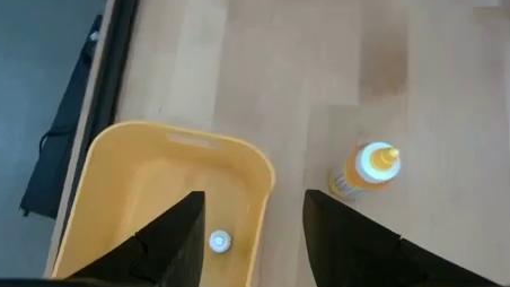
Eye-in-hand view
distance from fingertips to the yellow bin at (154, 161): 0.246 m
